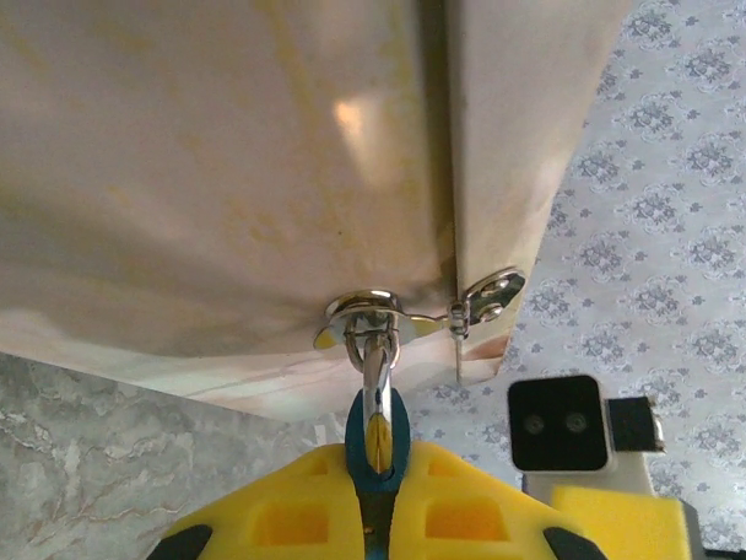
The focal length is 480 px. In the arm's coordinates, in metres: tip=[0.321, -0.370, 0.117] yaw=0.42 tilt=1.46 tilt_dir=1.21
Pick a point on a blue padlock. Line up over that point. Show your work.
Blue padlock: pixel (358, 446)
Going straight down, the gripper lands: left of the image
Offset right in the image: about -0.014 m (as if seen from straight overhead; perspective puts the point's pixel right of the landing spot)
Offset up in the image: about 0.006 m
Image right, in the arm's axes = (cos(yaw), sin(yaw)) = (cos(0.42), sin(0.42)) = (0.913, 0.408)
Image up, in the arm's axes = (-sin(yaw), cos(yaw)) = (-0.408, 0.913)
Move = offset right * image right + offset up * image up = -0.014 * (0.913, 0.408) + 0.006 * (-0.408, 0.913) = (-0.015, 0.000) m
Target = tip + move = (0.321, -0.370) + (-0.015, 0.000) = (0.306, -0.370) m
Distance to move = sqrt((-0.015)^2 + 0.000^2) = 0.015 m
Already lined up (within 0.02 m)? 0.015 < 0.02, so yes
